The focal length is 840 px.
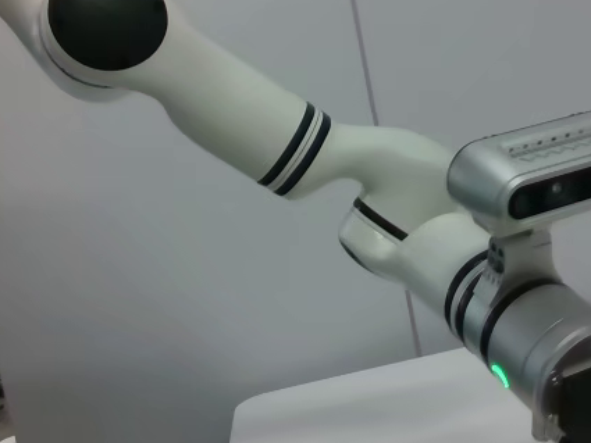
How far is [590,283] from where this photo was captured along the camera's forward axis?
2.945ft

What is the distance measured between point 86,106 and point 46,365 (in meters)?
0.259

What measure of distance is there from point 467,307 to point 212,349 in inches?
17.08

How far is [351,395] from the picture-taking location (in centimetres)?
81.2

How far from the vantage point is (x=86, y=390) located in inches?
34.22

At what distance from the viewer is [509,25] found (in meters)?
0.843

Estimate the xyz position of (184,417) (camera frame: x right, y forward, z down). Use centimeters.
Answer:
(-11.1, 88.0, 19.8)

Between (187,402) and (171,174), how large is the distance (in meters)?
0.233

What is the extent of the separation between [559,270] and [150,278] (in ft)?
1.406

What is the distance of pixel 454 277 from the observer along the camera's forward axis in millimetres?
508

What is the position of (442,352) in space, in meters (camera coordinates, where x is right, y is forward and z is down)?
(0.157, 0.893, 0.139)

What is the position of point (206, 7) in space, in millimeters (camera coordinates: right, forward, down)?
(-86, 818, -208)

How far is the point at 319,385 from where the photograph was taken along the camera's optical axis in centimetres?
85.9

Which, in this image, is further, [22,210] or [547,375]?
[22,210]

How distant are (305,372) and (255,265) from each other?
124 millimetres

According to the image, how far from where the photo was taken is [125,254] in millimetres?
849

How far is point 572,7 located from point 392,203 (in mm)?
413

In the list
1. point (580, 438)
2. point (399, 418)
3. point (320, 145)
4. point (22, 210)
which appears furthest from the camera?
point (22, 210)

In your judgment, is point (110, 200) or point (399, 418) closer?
point (399, 418)

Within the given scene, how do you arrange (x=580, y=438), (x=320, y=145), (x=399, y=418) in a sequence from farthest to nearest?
(x=399, y=418) → (x=320, y=145) → (x=580, y=438)

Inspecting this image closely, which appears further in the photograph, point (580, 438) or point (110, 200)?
point (110, 200)

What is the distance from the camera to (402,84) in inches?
33.26

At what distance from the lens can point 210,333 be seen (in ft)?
2.848
